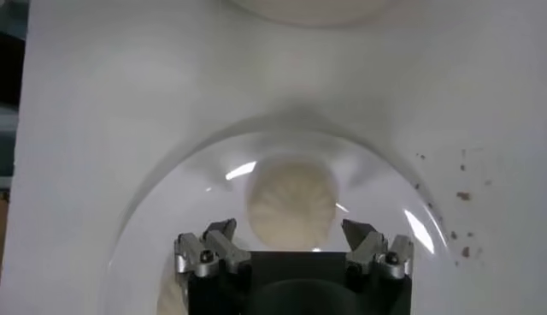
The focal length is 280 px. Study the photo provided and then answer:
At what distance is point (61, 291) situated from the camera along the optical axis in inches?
10.15

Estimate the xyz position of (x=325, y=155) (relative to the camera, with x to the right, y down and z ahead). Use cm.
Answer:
(4.7, -0.3, 27.4)

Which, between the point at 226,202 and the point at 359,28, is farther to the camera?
the point at 359,28

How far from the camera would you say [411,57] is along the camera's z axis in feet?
0.974

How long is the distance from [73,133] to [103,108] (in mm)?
38

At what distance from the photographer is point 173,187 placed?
0.849 feet

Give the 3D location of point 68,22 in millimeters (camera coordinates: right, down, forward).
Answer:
(-211, -138, 282)

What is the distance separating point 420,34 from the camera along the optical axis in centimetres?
30.0

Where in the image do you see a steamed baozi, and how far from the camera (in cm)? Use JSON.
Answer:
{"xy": [291, 201], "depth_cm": 27.2}

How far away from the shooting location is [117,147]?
0.273m

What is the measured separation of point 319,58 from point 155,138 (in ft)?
0.605

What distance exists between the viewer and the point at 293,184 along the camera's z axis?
27.2 cm

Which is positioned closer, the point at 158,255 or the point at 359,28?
the point at 158,255

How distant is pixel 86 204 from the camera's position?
0.266 m

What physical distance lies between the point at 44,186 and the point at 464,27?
46.2cm

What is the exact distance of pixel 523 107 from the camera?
0.981ft

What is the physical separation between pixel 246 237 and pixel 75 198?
0.169m
